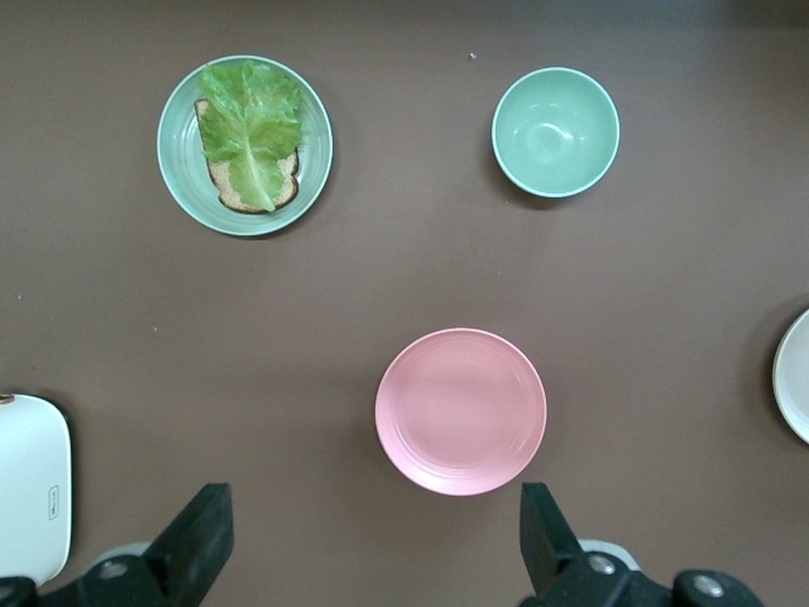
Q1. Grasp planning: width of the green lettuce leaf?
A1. About 11 cm across.

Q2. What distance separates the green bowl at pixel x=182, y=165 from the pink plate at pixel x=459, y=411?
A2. approx 44 cm

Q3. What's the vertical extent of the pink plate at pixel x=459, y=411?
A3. It stands 2 cm high.

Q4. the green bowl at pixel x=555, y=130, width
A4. I'd say 14 cm.

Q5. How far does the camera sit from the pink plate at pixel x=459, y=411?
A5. Estimated at 59 cm.

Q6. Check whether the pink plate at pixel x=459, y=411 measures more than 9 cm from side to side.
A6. yes

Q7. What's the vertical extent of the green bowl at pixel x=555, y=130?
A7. It's 3 cm tall.

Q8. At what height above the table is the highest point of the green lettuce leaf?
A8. It reaches 3 cm.

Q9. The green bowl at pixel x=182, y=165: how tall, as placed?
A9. It's 2 cm tall.

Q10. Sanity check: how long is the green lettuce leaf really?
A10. It comes to about 16 cm.

